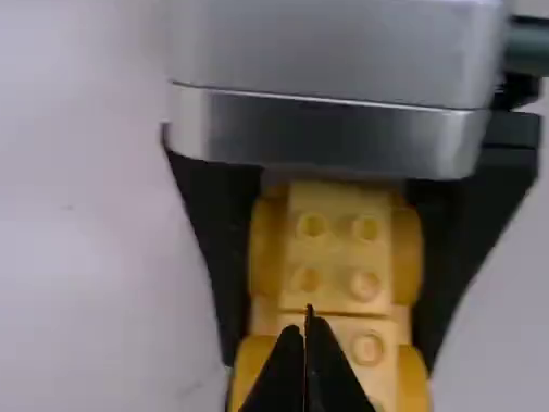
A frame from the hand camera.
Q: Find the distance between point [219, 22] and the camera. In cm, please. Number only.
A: 7.2
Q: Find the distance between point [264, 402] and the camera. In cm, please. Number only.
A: 6.2
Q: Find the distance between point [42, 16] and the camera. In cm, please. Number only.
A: 21.8
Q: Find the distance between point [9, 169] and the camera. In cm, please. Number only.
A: 18.5
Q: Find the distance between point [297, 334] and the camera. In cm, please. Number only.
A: 8.6
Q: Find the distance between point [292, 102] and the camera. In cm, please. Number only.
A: 7.4
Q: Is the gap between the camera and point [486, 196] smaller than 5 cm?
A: No.
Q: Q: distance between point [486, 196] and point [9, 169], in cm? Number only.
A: 18.5
